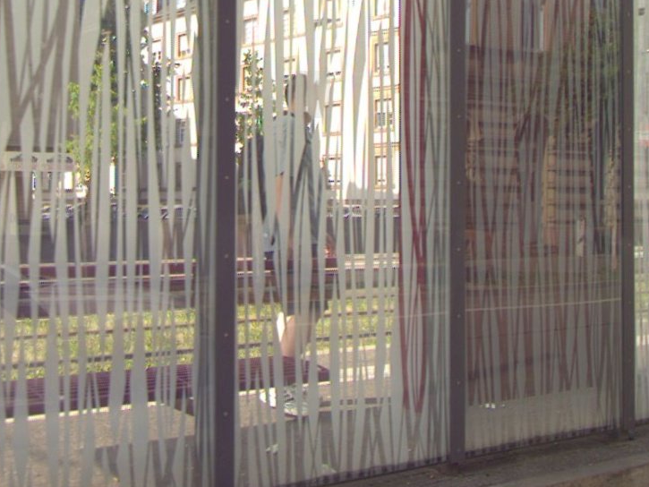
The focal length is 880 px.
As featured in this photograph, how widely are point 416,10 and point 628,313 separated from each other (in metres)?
1.86

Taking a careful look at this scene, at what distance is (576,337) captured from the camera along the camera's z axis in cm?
473

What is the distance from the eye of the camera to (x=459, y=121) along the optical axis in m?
4.25

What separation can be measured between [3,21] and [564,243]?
3.07m

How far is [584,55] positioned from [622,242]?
0.91 metres

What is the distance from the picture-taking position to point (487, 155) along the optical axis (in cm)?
436

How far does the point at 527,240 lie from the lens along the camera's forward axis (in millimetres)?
4545

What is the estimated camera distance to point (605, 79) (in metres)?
4.72

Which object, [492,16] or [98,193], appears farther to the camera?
[492,16]

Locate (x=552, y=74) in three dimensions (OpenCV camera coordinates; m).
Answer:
(1.10, -0.81, 4.61)

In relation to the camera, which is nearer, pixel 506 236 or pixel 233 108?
pixel 233 108

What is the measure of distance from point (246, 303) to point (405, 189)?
101 cm

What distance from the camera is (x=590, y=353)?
4.74m

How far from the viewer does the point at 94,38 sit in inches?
111

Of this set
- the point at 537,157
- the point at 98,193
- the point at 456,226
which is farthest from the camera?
the point at 537,157

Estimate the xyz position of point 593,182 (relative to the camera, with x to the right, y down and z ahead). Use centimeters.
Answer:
(129, -30, 469)

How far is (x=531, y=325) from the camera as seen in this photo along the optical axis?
458 cm

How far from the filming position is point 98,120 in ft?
9.17

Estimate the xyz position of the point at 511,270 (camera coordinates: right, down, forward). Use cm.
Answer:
(87, 12, 451)

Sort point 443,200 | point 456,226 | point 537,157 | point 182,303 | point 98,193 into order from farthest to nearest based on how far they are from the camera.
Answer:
1. point 537,157
2. point 456,226
3. point 443,200
4. point 182,303
5. point 98,193

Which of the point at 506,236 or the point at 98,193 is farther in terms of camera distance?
the point at 506,236

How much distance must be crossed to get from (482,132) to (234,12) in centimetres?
153

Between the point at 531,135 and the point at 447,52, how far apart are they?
801 millimetres
